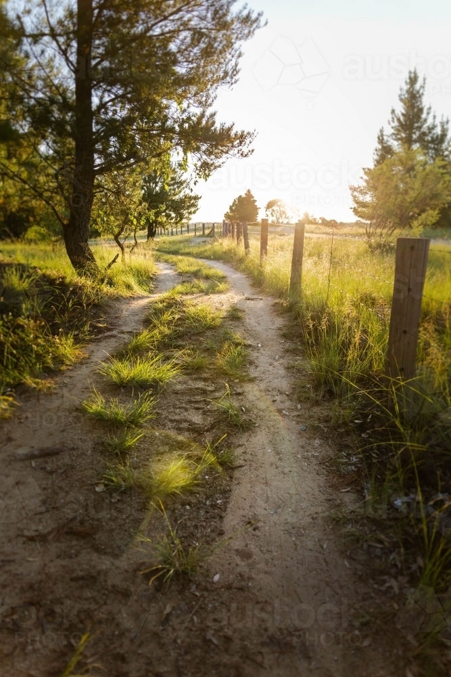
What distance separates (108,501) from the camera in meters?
2.62

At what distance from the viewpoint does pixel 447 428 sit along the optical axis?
2607 millimetres

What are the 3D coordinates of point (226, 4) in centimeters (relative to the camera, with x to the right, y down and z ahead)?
(2, -531, 626)

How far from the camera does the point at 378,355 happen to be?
12.3 ft

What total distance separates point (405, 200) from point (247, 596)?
22.1 meters

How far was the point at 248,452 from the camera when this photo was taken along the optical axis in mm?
3229

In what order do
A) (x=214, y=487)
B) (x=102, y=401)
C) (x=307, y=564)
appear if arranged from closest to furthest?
(x=307, y=564), (x=214, y=487), (x=102, y=401)

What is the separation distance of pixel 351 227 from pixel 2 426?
38.6 meters

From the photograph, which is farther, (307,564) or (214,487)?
(214,487)

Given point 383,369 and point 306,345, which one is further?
point 306,345

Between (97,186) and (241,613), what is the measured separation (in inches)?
272

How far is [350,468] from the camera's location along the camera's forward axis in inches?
117

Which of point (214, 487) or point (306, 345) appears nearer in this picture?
point (214, 487)

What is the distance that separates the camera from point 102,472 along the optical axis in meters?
2.85

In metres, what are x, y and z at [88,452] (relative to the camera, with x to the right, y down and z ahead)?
(-1.05, 0.87, 3.01)

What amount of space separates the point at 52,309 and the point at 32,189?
1.92 m

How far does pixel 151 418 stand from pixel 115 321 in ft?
8.95

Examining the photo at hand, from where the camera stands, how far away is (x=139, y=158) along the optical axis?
270 inches

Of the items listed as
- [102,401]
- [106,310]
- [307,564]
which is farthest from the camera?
[106,310]

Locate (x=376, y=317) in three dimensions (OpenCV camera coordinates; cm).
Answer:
(166, -23, 430)

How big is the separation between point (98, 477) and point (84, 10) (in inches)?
249

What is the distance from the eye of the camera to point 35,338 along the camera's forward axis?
427 centimetres

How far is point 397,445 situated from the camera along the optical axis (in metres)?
2.87
